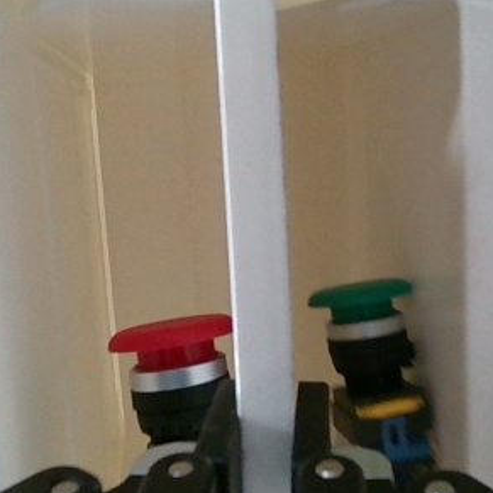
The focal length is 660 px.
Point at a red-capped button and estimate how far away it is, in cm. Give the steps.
Location: (170, 344)
Edges: (116, 352), (215, 338)
Span in pixels = sqrt((215 - 116)^2 + (352 - 338)^2) = 100 px
Real span: about 2.9 cm
Depth = focal length * real span / span in pixels = 660 * 2.9 / 100 = 19.1 cm
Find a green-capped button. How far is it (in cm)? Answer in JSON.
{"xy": [354, 302], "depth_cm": 23.7}
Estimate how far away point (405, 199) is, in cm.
23.0
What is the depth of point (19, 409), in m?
0.166
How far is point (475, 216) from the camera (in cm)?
17.8
